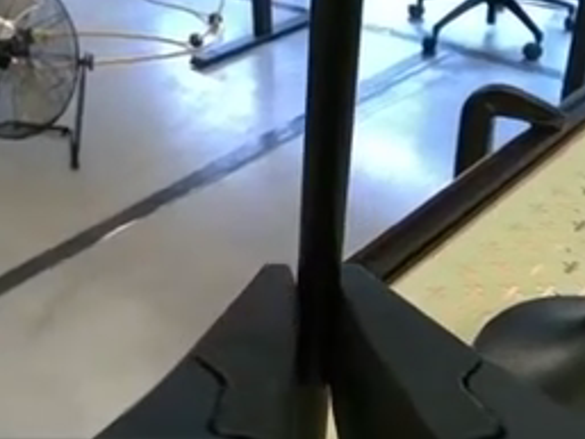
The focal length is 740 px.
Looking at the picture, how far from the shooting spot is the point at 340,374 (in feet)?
0.306

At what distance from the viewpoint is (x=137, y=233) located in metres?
1.995

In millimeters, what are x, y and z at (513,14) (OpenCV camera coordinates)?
(977, -915, 3296)

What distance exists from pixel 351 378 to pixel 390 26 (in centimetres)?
332.0

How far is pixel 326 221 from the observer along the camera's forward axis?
3.71 inches

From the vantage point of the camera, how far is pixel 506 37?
3.122 metres

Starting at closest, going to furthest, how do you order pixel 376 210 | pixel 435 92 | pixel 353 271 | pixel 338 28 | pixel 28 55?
pixel 338 28, pixel 353 271, pixel 376 210, pixel 28 55, pixel 435 92

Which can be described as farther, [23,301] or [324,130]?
[23,301]

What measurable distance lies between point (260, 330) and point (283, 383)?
1.2 cm

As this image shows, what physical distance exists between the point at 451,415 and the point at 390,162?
225.0cm

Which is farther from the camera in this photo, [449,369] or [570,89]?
[570,89]

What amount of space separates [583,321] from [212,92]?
2.621 metres

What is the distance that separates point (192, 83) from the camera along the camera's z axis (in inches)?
111.43

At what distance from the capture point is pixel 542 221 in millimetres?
269

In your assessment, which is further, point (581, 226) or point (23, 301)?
point (23, 301)

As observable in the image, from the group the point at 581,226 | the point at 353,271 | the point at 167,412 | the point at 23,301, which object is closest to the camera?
the point at 167,412

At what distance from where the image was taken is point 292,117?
2572mm

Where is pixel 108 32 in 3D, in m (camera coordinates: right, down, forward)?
(-0.848, -0.856, 3.278)

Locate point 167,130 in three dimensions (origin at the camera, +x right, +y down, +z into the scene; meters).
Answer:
(-0.434, -0.306, 2.500)

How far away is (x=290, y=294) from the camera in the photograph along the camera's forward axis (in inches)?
3.73

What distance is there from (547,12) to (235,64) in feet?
4.516

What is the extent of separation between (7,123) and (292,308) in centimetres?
244.9

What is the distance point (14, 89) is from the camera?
7.559 feet
